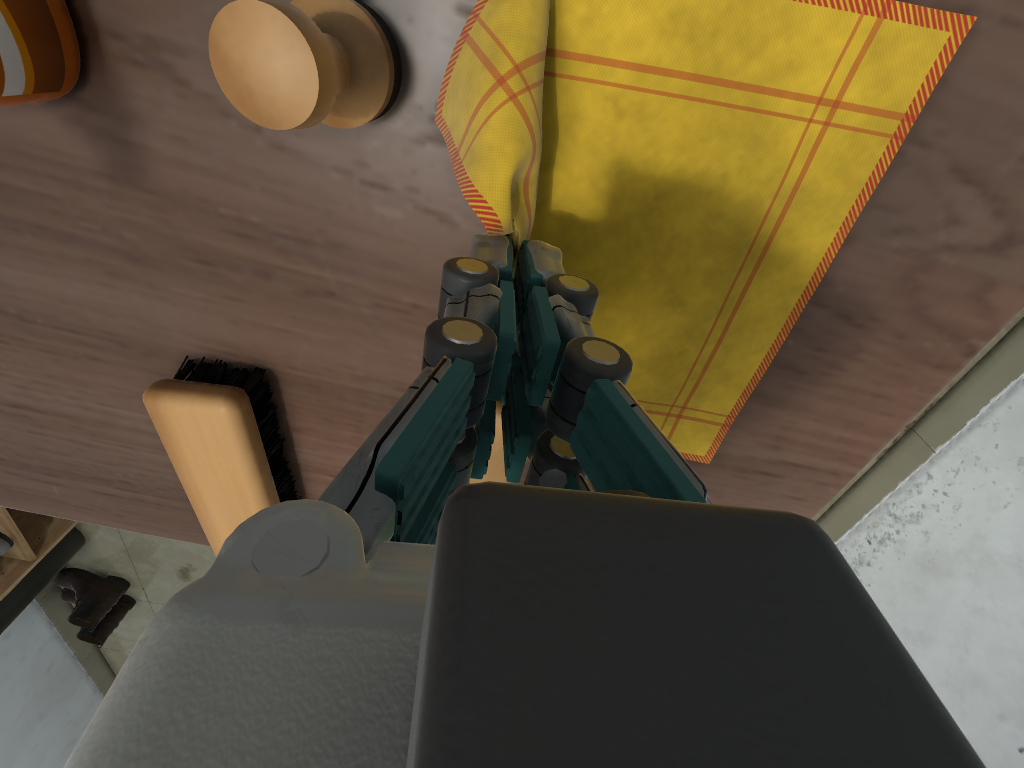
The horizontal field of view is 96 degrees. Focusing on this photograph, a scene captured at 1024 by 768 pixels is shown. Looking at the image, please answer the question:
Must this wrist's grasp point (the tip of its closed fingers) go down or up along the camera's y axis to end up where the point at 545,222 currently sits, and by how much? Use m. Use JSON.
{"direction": "up", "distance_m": 0.048}

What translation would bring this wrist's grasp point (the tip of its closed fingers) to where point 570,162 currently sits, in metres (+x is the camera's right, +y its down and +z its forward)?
(0.024, -0.066, 0.027)

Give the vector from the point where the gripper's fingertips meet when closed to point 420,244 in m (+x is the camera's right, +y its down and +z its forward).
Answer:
(-0.037, -0.042, 0.050)

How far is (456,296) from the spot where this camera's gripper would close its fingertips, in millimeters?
33

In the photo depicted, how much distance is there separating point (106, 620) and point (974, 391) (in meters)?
3.119

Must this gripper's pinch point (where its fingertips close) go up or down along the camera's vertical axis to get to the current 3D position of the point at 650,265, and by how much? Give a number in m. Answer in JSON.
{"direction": "up", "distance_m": 0.033}

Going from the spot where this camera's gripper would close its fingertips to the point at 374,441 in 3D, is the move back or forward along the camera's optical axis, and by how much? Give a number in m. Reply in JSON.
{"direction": "back", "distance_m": 0.076}

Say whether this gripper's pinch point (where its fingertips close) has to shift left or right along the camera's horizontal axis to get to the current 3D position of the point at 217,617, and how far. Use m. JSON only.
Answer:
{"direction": "left", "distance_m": 0.025}

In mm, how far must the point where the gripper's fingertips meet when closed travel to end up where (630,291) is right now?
81

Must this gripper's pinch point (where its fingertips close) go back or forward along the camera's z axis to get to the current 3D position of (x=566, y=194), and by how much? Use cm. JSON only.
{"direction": "forward", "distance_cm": 3.3}

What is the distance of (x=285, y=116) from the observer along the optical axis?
0.383 ft

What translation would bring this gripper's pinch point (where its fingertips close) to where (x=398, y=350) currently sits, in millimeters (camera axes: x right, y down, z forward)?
(-55, 1, 82)

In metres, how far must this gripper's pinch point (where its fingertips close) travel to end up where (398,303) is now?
0.086

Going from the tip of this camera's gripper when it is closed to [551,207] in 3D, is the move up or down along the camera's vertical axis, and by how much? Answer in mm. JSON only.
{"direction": "up", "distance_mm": 53}

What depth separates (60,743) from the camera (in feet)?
7.542

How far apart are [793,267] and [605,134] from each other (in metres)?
0.096

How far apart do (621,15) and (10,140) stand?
23.8cm

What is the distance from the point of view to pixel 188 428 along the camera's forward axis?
0.221 metres

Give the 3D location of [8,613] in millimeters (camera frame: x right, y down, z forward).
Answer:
(-1684, 768, 1550)

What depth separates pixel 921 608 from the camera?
1129 millimetres
